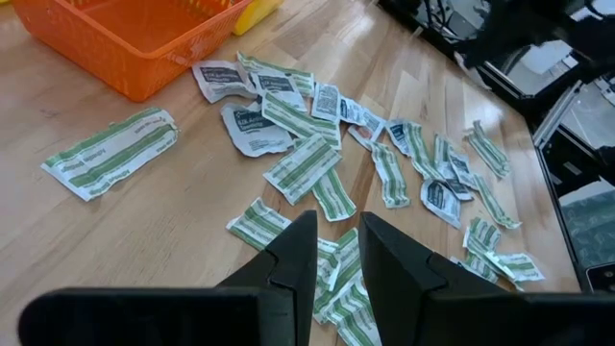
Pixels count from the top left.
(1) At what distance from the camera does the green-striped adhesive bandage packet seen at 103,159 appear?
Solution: Roughly 19.9 cm.
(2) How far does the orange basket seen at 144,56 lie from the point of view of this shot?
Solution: Roughly 18.6 cm.
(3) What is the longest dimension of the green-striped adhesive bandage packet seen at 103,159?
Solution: Roughly 8.1 cm.
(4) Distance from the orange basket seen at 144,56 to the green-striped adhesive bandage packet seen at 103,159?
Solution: Roughly 7.1 cm.
